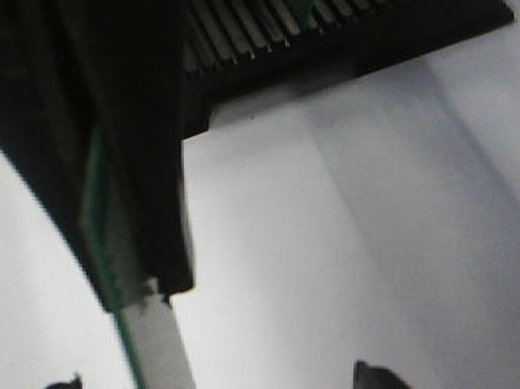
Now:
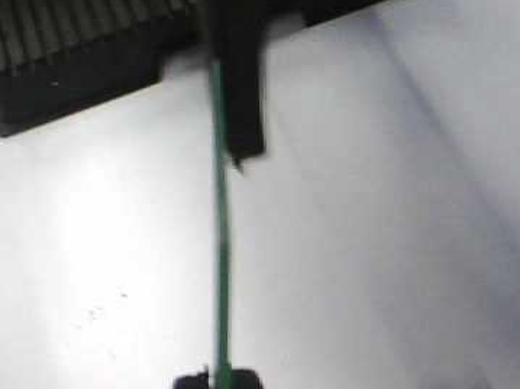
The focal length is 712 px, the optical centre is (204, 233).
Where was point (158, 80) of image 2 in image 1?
[206, 128]
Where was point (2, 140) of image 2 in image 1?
hidden
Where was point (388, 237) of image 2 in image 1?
[446, 297]
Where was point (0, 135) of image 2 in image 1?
hidden
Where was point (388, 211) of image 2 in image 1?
[446, 269]
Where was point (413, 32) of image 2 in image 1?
[466, 83]
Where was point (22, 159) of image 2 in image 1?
hidden
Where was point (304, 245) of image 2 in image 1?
[358, 303]
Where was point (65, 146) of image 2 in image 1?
hidden
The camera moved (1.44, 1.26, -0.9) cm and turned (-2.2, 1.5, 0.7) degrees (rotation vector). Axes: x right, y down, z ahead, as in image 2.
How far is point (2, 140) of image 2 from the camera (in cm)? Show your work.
Same point in image 1: hidden, so can't triangulate
Depth ≈ 38.4 cm
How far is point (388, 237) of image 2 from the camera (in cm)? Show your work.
Same point in image 1: (446, 297)
Lens distortion: small
Without the rotation = (446, 297) rotated by (2.2, -1.5, -0.7) degrees = (425, 266)
Shift in x = 425 - 388 = 37 px
Pixels from centre = 425 - 204 = 221 px
Depth = (focal length * move right - pixels from centre * move ahead) / shift = (712 * 1.44 - 221 * (-0.9)) / 37 = (1025.28 - (-198.9)) / 37 = 1224.18 / 37 = 33.1 cm
